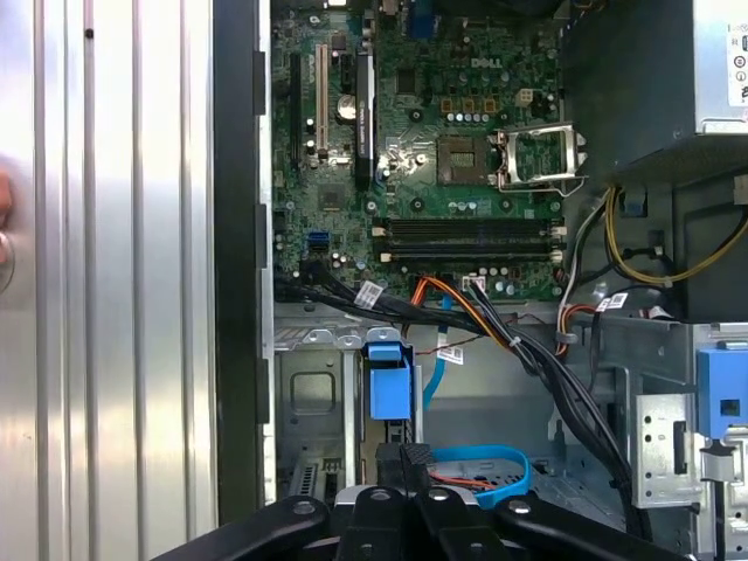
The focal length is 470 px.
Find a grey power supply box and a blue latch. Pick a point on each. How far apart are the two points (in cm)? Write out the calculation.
Grey power supply box: pixel (656, 70), depth ~ 28.5 cm
Blue latch: pixel (390, 367), depth ~ 24.5 cm
Difference in the image plane ~ 24.4 cm
Depth difference = 28.5 - 24.5 = 4.0 cm
Straight-line distance = sqrt(difference in the image plane**2 + depth difference**2) = sqrt(24.4**2 + 4.0**2) = 24.7 cm
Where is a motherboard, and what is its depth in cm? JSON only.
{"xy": [393, 102], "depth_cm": 38.7}
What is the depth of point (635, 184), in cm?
37.3
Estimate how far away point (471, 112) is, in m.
0.385
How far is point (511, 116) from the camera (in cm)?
39.1
